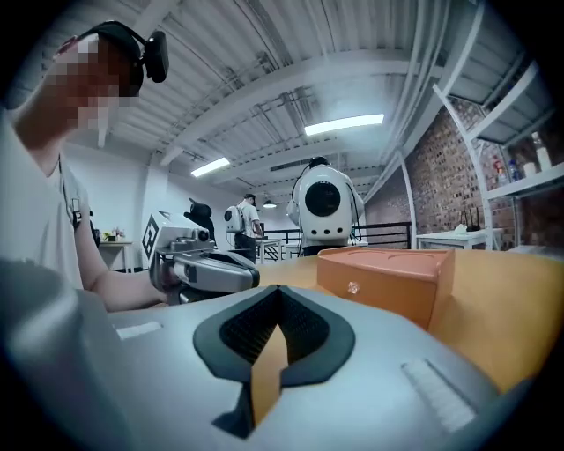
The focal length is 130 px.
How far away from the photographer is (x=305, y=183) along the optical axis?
2.332 ft

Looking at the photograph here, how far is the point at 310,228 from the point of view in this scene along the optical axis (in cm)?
72.0

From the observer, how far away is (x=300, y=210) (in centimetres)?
74.0

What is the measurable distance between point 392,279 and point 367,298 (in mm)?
53

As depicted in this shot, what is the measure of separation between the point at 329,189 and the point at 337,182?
2.67 inches

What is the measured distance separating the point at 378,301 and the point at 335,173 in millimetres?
688

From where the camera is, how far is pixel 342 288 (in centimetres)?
22.3

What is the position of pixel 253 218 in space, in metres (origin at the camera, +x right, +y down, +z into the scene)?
(-0.438, -0.065, 2.001)

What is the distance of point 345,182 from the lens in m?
0.696

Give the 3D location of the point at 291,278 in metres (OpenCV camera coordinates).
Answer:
(0.025, 0.153, 0.348)

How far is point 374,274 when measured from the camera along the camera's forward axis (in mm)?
164

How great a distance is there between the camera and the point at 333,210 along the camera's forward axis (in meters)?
0.675

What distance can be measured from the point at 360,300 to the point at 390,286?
0.060 metres

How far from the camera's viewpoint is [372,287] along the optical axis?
16.2 centimetres

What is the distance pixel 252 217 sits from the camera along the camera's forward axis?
1.998m

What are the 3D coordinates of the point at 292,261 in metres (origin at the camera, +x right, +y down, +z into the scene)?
(0.045, 0.172, 0.584)

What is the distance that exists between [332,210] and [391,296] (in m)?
0.582
